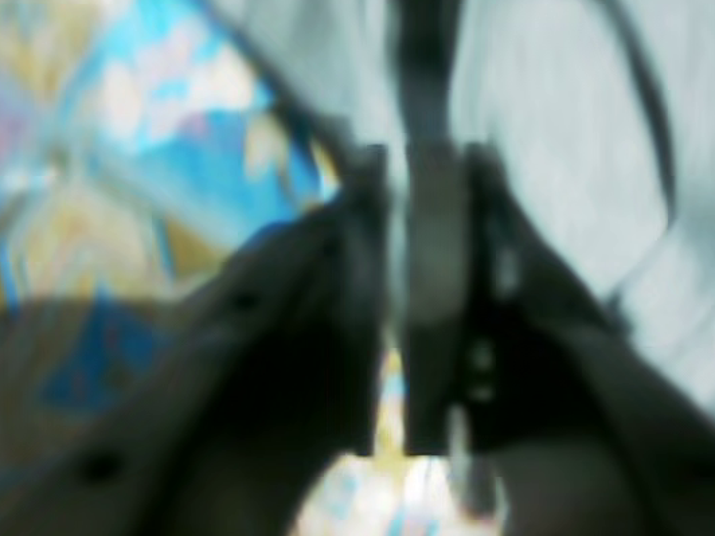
Q: How far does the camera sit from the spot at pixel (389, 65)? Report lengths in cm. Tell me briefly.
A: Maybe 17.5 centimetres.
Q: Check: the spot at pixel (398, 105) nearer than 9 centimetres to camera? (yes/no)
A: no
Q: Could you tell me how far apart the spot at pixel (90, 343) and the spot at pixel (77, 18) really are? Report lengths in cm. Tell me briefly.
A: Somewhere around 7.4 centimetres.
Q: What's nearer the camera in this picture, the spot at pixel (696, 109) or the spot at pixel (77, 18)? Tell me briefly.
A: The spot at pixel (77, 18) is in front.
